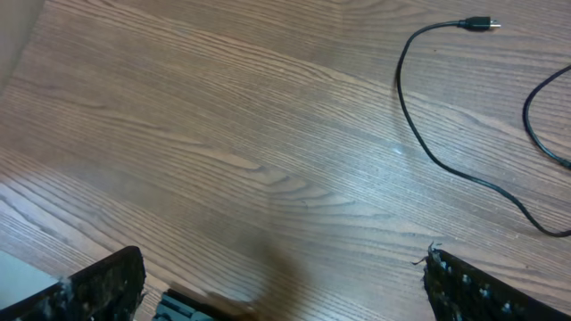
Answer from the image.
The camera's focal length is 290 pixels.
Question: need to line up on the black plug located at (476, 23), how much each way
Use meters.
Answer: right: 0.252, up: 0.068

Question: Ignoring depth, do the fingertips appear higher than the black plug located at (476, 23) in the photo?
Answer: no

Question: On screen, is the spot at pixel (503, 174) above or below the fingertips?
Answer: above

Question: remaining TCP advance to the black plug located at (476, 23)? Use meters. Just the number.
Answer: 0.352

